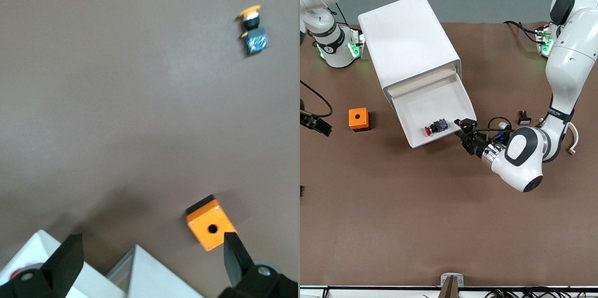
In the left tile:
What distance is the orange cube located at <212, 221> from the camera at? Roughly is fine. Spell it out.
Nineteen inches.

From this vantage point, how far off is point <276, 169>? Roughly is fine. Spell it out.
Twenty inches.

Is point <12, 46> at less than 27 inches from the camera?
Yes.

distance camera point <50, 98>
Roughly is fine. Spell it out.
Twenty inches.

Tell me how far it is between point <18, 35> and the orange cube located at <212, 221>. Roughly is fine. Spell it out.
Twenty-one inches.

